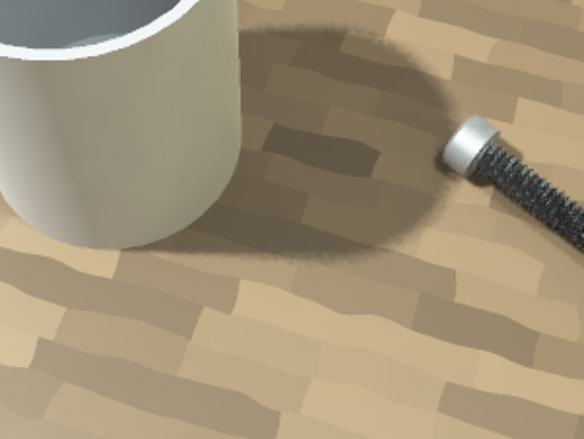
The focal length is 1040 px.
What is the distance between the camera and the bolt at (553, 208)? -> It's roughly 31.8 cm from the lens.
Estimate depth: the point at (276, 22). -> 36.2 cm or so.
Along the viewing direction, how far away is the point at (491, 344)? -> 31.3 cm or so.
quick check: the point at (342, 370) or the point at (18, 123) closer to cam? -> The point at (18, 123) is closer.
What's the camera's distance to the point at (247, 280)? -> I'd say 31.9 cm.
